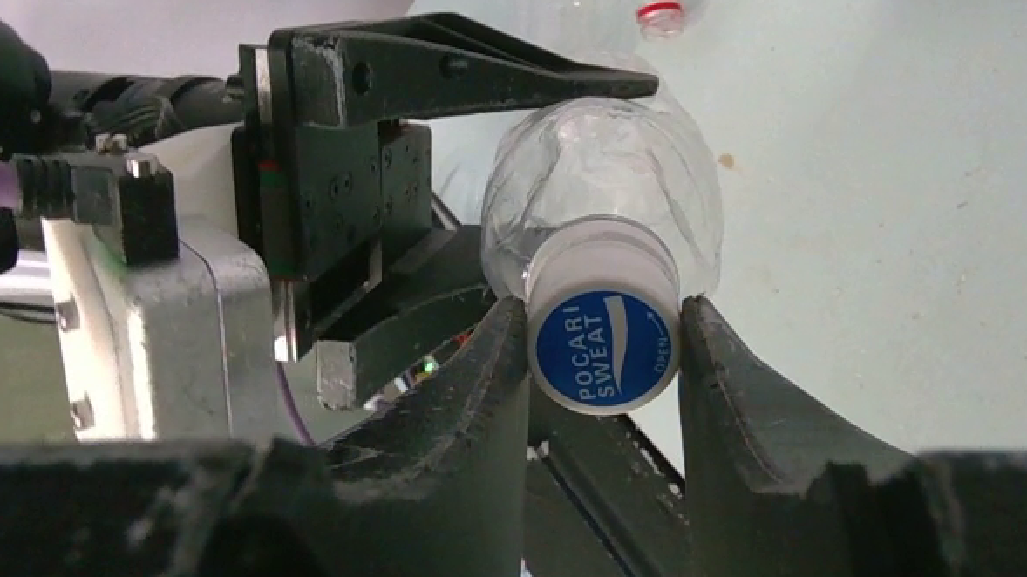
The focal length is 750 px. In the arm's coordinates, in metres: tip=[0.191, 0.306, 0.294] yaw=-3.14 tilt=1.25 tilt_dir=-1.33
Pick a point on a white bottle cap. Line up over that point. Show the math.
White bottle cap: pixel (600, 276)
Spot straight below the gripper: (953, 392)
Error right in the image ≈ 0.012 m (as if seen from straight overhead; perspective puts the point's pixel left of the landing spot)
Error up in the image ≈ 0.003 m
Image right, in the arm's axes = (cos(yaw), sin(yaw)) = (cos(-3.14), sin(-3.14)) = (-1.000, -0.002)
Image up, in the arm's axes = (-sin(yaw), cos(yaw)) = (0.002, -1.000)
Move = error right · image right + error up · image up = 0.012 · (-1.000, -0.002) + 0.003 · (0.002, -1.000) = (-0.012, -0.003) m
Target = tip + move = (0.191, 0.306) + (-0.012, -0.003) = (0.179, 0.303) m
Length of the move = √((-0.012)² + (-0.003)²) = 0.012 m
Lined up before the move (within 0.02 m)? 0.012 < 0.02, so yes
